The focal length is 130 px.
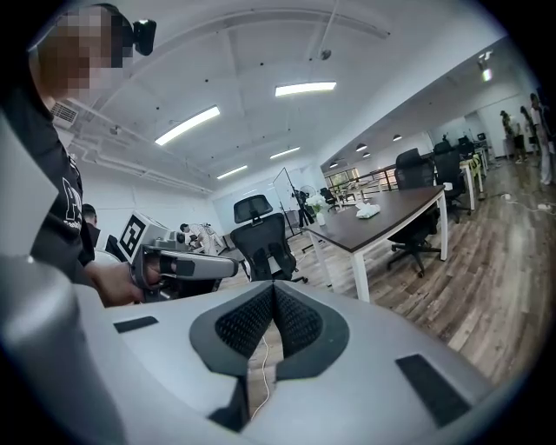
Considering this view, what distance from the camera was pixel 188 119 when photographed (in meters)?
1.508

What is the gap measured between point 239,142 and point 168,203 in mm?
3121

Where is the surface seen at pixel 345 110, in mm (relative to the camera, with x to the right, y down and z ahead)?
(1978, -3122, 2935)

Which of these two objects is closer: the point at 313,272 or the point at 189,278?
the point at 189,278

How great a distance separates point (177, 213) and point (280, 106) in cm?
429.1

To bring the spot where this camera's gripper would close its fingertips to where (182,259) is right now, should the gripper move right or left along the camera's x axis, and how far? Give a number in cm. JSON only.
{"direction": "left", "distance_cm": 11.5}

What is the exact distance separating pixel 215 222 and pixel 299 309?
583.4 centimetres

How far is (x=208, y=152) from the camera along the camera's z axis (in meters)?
4.060

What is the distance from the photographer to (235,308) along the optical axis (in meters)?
0.066

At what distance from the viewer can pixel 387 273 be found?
112.7 cm

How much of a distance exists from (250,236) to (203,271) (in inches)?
40.97

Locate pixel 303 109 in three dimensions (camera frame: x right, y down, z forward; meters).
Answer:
(0.849, -3.503, 3.467)

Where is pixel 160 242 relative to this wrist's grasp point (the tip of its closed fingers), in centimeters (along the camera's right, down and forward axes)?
(-16.7, -1.6, 5.0)

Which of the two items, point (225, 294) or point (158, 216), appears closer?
point (225, 294)

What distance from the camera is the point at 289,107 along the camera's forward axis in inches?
128.25

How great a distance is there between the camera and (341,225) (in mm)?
969

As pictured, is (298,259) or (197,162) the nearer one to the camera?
(298,259)

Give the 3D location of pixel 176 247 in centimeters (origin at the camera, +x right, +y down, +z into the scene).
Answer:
(-17.0, 4.9, 18.9)

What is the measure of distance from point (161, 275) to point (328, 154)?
5931 millimetres

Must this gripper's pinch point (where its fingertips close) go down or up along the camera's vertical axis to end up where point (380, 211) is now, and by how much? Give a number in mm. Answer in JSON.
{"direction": "up", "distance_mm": 106}

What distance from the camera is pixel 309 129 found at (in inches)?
195.54

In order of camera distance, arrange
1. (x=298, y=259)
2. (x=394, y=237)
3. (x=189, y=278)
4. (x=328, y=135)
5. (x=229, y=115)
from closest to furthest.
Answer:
(x=189, y=278) → (x=394, y=237) → (x=298, y=259) → (x=229, y=115) → (x=328, y=135)

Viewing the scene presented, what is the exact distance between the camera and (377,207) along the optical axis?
86.9 cm

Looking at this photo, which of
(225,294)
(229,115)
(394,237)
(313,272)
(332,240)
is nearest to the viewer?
(225,294)

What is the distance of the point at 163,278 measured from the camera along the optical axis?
0.143 metres

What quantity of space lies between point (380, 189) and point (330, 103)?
3.081 meters

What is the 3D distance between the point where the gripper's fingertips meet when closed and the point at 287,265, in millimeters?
1309
